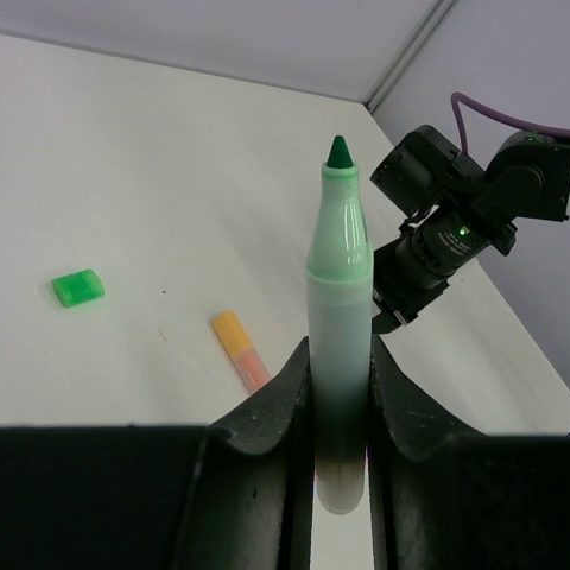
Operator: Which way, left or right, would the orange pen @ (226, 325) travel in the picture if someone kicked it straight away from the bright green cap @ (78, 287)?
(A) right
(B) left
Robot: A
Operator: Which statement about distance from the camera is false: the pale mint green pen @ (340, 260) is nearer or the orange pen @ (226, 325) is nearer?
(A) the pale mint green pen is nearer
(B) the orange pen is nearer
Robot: B
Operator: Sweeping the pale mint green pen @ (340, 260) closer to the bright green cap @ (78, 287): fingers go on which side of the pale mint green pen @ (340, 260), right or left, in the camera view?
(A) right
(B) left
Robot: A
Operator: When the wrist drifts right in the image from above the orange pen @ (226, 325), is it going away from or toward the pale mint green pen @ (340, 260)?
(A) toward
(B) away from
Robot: A
